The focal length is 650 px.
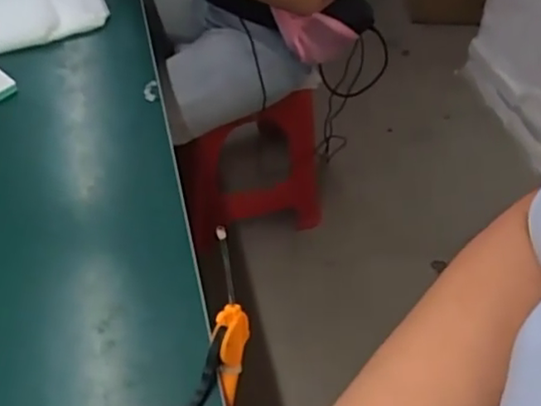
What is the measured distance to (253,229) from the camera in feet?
5.275

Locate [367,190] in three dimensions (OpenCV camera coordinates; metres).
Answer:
(0.257, -0.033, 1.718)

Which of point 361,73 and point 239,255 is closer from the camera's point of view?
point 361,73

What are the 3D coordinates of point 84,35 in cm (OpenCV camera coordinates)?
(-29.7, -26.9, 101.7)

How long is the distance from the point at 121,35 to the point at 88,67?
0.341ft

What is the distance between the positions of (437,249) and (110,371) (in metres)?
1.271

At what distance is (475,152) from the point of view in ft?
6.087

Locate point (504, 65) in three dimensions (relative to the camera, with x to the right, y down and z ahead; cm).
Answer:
(62.6, -36.9, 171.3)

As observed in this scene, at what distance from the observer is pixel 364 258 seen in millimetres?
1732

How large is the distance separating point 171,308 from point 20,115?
385 millimetres

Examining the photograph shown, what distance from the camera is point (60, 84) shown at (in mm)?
944

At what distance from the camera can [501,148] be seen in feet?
6.117

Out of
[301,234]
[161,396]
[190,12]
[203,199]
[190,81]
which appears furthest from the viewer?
[301,234]

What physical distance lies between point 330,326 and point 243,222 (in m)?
0.372

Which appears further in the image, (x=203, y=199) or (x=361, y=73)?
(x=203, y=199)

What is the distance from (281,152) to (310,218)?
7.79 inches

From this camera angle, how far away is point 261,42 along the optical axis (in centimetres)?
123.5

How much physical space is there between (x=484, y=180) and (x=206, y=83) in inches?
39.14

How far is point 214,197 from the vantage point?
1.536 meters

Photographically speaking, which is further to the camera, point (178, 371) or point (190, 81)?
point (190, 81)

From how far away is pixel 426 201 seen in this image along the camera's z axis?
5.839ft

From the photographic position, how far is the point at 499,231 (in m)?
0.405

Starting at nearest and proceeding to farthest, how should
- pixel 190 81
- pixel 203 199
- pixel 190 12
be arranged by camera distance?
pixel 190 81 < pixel 190 12 < pixel 203 199
